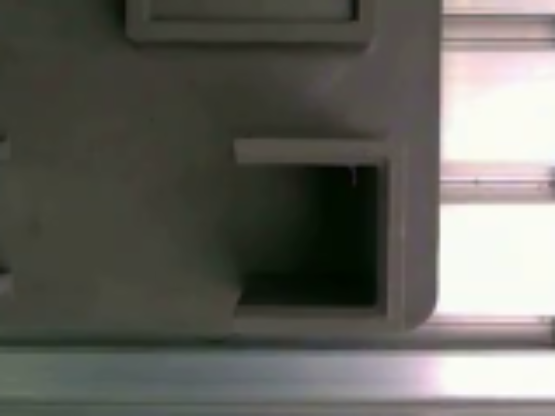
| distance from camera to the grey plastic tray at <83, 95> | 17 cm. |
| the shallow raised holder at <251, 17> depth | 16 cm. |
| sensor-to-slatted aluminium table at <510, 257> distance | 18 cm. |
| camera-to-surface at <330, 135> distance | 17 cm. |
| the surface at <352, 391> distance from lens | 18 cm. |
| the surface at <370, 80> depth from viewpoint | 17 cm. |
